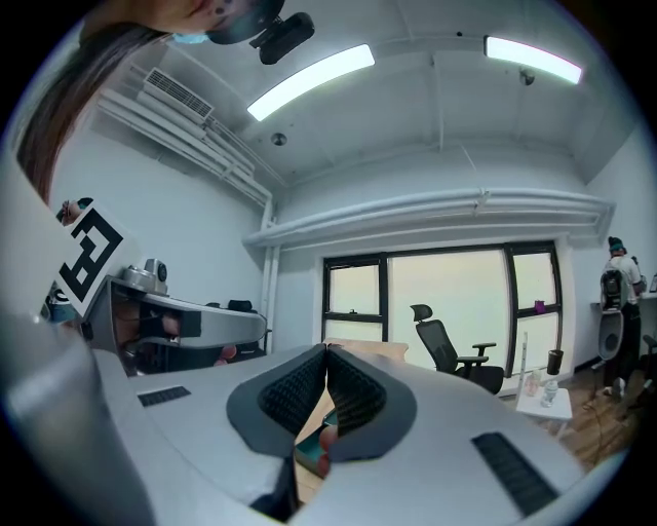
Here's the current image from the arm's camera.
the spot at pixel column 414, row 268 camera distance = 1.881 m
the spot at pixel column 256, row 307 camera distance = 2.308 m
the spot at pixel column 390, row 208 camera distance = 1.383 m
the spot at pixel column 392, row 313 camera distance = 1.901 m
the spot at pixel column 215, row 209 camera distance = 1.771 m
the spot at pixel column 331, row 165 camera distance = 2.244 m
